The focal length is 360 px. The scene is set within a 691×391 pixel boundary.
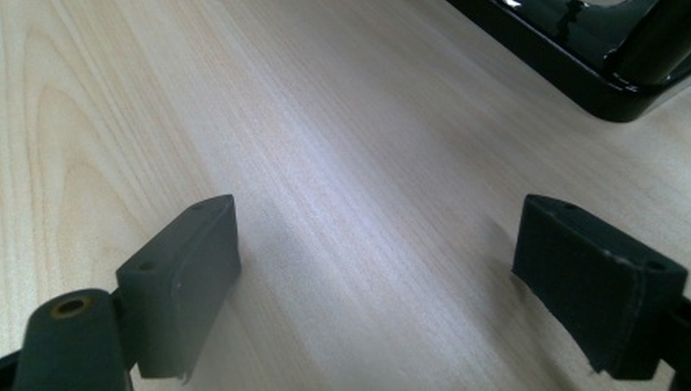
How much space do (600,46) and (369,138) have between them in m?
0.087

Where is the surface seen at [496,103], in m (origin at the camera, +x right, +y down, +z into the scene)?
(0.056, -0.034, 0.130)

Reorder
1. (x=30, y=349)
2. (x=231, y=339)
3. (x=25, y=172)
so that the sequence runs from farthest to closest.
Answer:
(x=25, y=172) > (x=231, y=339) > (x=30, y=349)

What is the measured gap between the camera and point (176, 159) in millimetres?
121

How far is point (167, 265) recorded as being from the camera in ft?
0.200

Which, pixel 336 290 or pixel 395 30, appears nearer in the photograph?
pixel 336 290

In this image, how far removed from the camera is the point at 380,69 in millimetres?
140

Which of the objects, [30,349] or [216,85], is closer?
[30,349]

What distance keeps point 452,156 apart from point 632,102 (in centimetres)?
6.3

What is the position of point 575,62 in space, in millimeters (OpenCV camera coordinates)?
(81, -46, 124)

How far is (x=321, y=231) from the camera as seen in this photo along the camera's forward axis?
0.353 feet

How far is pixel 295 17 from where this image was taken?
0.514 ft

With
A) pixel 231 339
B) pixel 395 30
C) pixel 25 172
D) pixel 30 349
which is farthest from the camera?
pixel 395 30

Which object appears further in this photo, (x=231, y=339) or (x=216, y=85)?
(x=216, y=85)

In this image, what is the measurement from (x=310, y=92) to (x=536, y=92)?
0.279ft

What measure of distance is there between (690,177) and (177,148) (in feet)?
0.559

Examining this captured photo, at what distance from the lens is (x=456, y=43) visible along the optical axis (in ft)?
0.481

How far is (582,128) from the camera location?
12.5cm

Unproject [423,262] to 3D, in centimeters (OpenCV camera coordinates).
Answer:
(2.2, 1.9, 10.3)

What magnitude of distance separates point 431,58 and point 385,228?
7.7 cm

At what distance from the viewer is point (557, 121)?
0.126 meters

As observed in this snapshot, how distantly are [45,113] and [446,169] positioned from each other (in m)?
0.148

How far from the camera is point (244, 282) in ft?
0.330
